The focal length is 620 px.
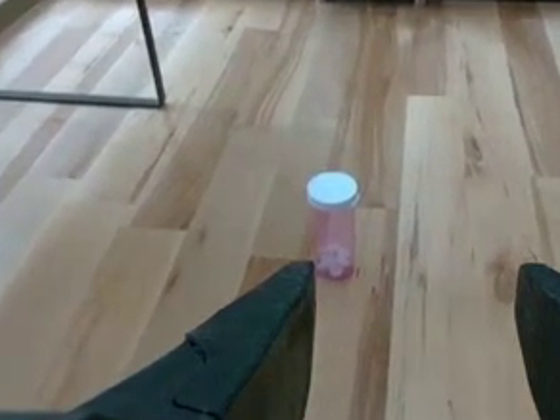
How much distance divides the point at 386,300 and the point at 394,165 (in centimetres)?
12.4

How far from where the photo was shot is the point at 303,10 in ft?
2.122

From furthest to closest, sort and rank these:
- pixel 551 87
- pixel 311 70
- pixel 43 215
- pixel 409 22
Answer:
pixel 409 22, pixel 311 70, pixel 551 87, pixel 43 215

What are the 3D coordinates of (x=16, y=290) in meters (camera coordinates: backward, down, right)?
(-0.381, 0.045, -0.148)

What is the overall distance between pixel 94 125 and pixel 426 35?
0.313 meters

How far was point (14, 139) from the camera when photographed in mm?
503

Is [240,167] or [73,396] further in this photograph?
[240,167]

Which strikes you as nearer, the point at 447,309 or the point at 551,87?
the point at 447,309

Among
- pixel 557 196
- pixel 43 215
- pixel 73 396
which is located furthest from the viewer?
pixel 43 215

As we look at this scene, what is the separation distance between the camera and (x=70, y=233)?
1.361 ft

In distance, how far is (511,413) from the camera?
285mm

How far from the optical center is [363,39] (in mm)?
588

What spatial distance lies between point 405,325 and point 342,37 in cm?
34.9

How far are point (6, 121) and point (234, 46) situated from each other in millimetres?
205

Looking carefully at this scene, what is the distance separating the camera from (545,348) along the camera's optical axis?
8.9 cm

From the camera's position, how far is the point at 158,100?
0.529 m

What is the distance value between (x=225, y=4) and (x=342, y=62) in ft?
0.602

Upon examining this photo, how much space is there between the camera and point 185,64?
1.890 feet

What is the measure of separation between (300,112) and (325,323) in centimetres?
21.2

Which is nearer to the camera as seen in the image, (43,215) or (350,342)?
(350,342)

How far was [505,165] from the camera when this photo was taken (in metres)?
0.424

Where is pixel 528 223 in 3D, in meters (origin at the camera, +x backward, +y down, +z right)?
(-0.378, 0.009, 0.158)

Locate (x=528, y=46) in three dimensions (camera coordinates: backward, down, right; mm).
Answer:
(-554, -154, 234)
